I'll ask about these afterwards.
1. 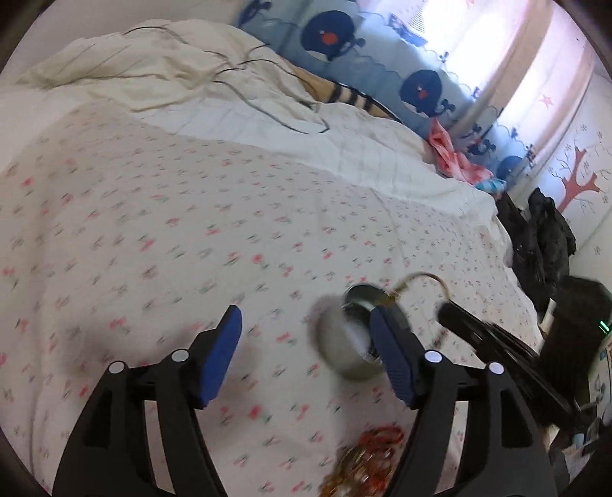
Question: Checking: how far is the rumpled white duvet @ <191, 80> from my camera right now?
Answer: 43.7 centimeters

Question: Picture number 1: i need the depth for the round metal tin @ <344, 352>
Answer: 20.1 centimeters

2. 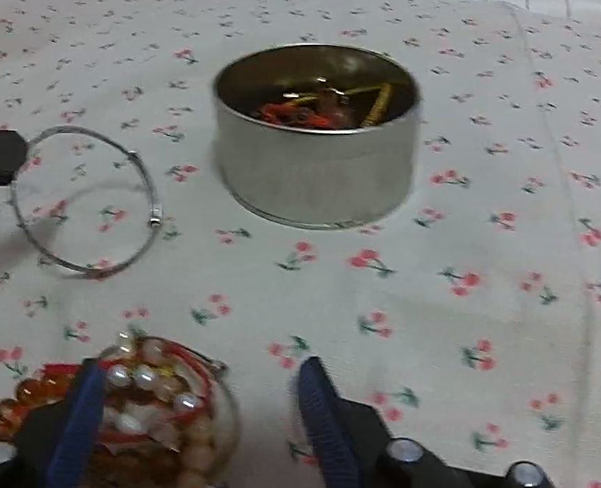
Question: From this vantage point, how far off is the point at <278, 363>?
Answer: 14.1 centimeters

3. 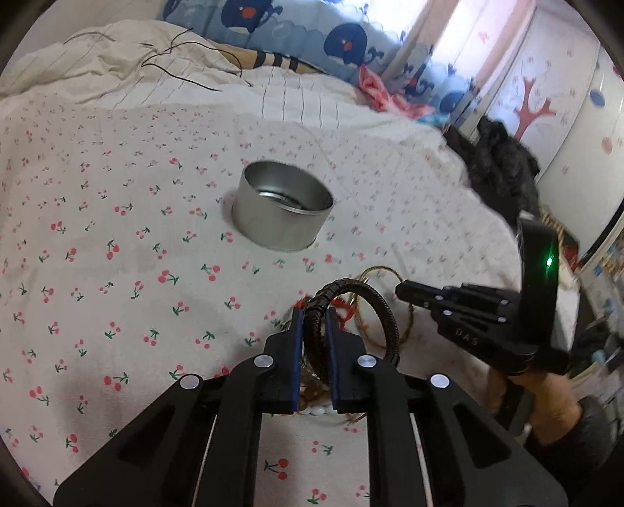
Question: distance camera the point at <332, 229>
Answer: 28.8 centimeters

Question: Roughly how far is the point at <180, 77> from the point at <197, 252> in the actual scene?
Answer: 59.6 centimeters

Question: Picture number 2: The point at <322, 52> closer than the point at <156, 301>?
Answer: no

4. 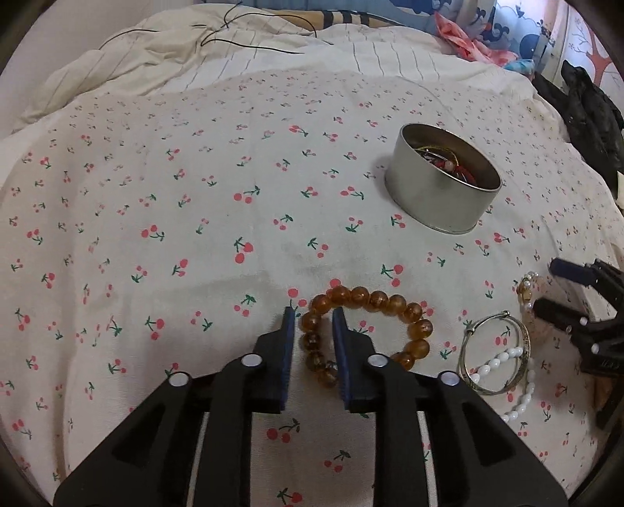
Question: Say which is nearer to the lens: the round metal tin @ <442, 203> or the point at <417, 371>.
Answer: the point at <417, 371>

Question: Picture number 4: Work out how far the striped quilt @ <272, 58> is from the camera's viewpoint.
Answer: 37.8 centimeters

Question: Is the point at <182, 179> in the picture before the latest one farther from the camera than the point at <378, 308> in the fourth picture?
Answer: yes

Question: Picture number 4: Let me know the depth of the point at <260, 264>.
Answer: 14.6 centimeters

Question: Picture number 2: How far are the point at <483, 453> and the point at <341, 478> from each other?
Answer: 6.4 centimeters

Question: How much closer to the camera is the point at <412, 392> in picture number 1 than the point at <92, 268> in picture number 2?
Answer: 11.1 centimeters

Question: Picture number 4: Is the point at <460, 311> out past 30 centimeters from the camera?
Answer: no

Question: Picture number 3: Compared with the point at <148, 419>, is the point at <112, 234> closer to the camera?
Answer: no

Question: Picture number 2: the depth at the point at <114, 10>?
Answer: 46.2 centimeters

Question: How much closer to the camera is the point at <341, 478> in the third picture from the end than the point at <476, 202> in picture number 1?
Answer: 64.8 centimeters

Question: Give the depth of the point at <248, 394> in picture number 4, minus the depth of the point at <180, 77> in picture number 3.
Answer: -38.1 centimeters

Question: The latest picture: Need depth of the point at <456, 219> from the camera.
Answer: 15.9 centimeters

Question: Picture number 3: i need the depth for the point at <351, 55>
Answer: 82.1 centimeters

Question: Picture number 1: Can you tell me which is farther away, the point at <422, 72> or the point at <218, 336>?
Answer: the point at <422, 72>

